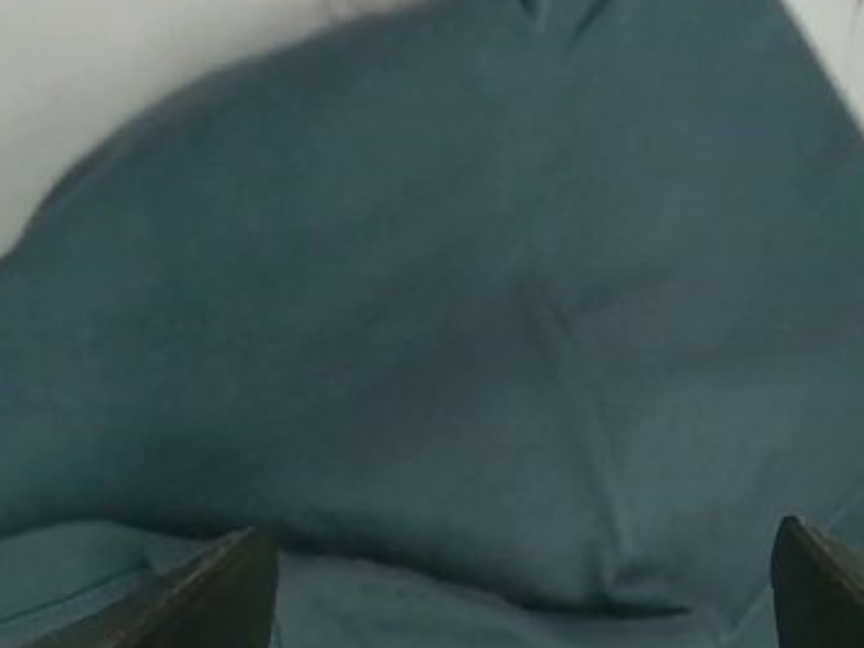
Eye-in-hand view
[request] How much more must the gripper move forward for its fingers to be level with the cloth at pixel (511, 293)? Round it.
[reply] 16 cm.
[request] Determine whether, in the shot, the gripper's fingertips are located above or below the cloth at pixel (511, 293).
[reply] Below.
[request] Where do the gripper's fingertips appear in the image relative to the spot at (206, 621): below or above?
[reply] Above.
